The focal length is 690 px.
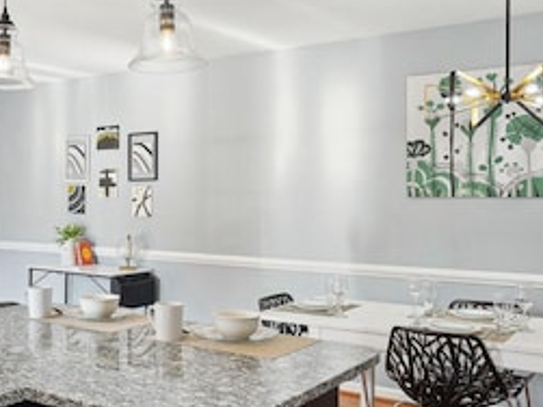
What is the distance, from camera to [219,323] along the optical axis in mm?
2142

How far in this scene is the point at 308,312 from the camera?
3.85m

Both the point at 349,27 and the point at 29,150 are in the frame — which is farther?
the point at 29,150

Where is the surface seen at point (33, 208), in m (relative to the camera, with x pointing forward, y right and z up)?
(6.47, -2.32, -0.05)

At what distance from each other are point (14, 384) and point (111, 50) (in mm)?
3856

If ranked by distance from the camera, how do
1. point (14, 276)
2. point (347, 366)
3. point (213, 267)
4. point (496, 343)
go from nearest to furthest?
point (347, 366)
point (496, 343)
point (213, 267)
point (14, 276)

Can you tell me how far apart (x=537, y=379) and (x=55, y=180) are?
4.22 m

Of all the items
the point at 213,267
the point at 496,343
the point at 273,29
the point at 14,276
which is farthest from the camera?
the point at 14,276

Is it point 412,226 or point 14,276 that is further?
point 14,276

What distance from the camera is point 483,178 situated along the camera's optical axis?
4.61 meters

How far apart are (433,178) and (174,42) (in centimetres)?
279

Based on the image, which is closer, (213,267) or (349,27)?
(349,27)

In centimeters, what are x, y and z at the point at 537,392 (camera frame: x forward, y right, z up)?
(451, 154, -113)

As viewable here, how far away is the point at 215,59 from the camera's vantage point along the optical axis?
5476 mm

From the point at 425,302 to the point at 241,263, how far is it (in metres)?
1.86

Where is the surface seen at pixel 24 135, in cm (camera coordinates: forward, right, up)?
(651, -242, 67)

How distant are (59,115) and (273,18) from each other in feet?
9.13

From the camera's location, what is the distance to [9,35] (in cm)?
251

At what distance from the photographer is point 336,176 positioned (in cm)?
504

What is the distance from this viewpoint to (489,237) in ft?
15.2

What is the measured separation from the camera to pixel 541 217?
449 centimetres

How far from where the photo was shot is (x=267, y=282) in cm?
531

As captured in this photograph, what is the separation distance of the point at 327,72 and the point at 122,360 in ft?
11.7
